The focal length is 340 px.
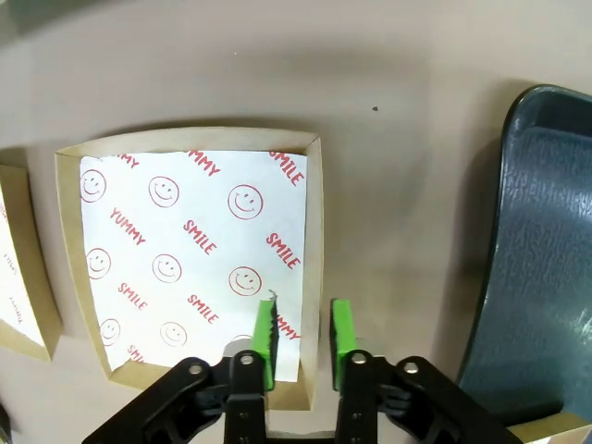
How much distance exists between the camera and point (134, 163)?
15.9cm

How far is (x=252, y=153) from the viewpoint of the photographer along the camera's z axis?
0.16m

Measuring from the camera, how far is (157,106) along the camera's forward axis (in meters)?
0.15

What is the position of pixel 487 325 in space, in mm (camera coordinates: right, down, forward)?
(112, 56, 170)

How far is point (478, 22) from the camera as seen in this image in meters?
0.13

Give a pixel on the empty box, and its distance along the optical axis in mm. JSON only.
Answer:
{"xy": [313, 230], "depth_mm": 160}

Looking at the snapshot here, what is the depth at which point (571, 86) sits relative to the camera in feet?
0.43

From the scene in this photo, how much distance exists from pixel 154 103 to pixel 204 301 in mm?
112

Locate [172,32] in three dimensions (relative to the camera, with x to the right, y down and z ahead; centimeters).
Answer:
(-6.3, -10.0, 14.2)

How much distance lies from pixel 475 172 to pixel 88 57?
0.721 feet

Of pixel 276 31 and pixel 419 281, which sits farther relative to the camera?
pixel 419 281

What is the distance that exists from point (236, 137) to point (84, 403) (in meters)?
0.27

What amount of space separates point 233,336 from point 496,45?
0.704ft

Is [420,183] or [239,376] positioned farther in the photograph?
[420,183]

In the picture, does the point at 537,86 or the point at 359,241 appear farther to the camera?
the point at 359,241

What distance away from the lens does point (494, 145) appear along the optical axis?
0.479 ft

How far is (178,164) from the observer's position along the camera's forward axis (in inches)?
6.28

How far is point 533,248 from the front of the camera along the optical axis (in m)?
0.15
